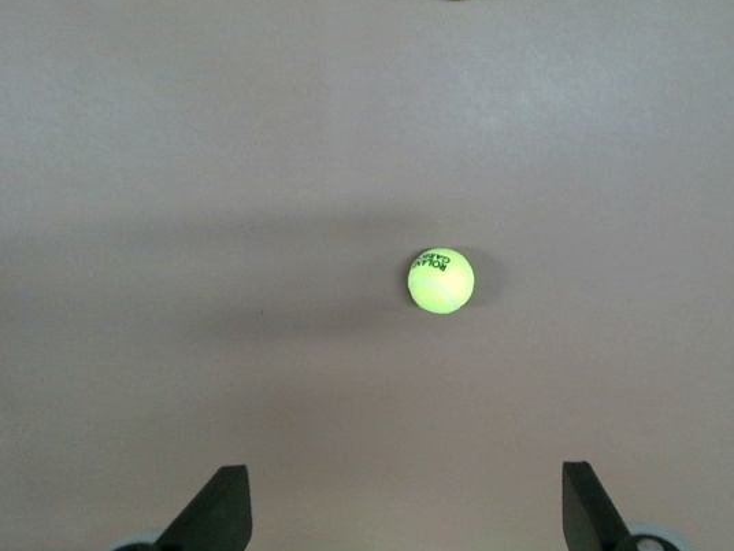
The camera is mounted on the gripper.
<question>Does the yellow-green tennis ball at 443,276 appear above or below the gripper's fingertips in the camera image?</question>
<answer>In the camera image, the yellow-green tennis ball at 443,276 is above the gripper's fingertips.</answer>
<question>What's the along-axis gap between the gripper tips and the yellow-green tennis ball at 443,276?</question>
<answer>36.6 centimeters or so.</answer>
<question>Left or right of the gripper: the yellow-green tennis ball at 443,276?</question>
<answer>It's right for the yellow-green tennis ball at 443,276.</answer>
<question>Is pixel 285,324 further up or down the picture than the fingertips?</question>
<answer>In the picture, pixel 285,324 appears further up.</answer>
